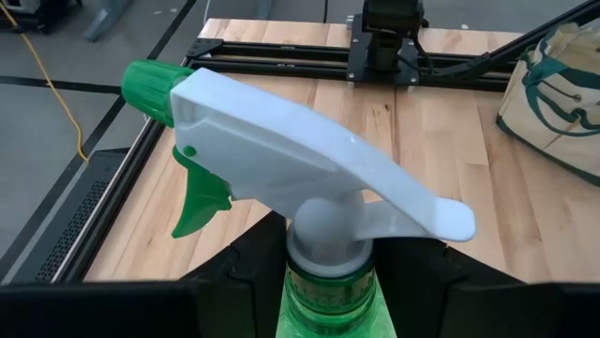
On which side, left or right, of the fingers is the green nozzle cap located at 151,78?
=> Left.
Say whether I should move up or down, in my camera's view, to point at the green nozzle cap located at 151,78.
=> Up.
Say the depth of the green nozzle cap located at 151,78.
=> 7.4 cm.
